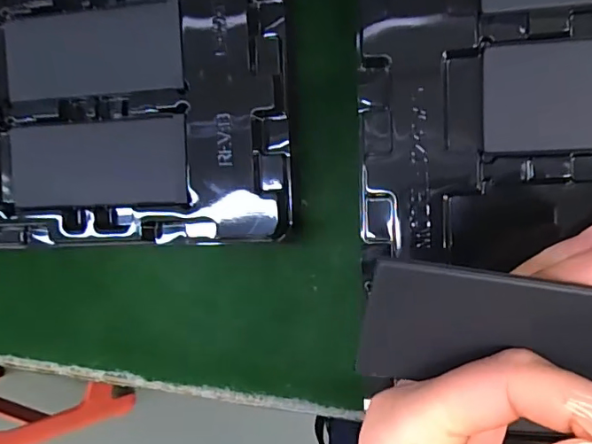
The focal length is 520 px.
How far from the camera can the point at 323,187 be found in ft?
1.028

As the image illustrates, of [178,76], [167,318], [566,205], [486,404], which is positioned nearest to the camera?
[486,404]

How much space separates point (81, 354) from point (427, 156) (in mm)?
257

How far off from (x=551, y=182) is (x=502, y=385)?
4.77 inches

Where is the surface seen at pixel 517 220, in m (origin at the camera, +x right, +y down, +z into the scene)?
(0.099, -0.001, 0.222)

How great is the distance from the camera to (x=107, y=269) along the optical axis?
0.342 meters

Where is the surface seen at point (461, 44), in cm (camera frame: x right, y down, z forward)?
(7.4, -7.9, 22.6)

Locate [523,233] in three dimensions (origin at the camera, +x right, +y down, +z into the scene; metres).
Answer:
(0.101, 0.005, 0.221)

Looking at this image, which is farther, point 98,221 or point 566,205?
point 98,221

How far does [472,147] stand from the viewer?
0.226 meters

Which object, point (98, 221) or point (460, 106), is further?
point (98, 221)

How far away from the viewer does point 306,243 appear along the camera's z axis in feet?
1.007

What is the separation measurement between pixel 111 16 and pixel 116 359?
0.205 meters

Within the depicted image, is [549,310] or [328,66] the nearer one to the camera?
[549,310]

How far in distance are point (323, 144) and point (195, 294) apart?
117mm

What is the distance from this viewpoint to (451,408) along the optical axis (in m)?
0.139

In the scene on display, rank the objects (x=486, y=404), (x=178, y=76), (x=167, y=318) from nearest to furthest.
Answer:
(x=486, y=404) → (x=178, y=76) → (x=167, y=318)

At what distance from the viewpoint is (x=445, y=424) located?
14.0 cm

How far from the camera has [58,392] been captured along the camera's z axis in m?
1.187

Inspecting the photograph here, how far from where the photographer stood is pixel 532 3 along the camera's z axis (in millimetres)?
221

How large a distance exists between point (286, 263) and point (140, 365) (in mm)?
117

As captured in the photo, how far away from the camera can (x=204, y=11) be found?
0.287m

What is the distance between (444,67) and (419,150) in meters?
0.038
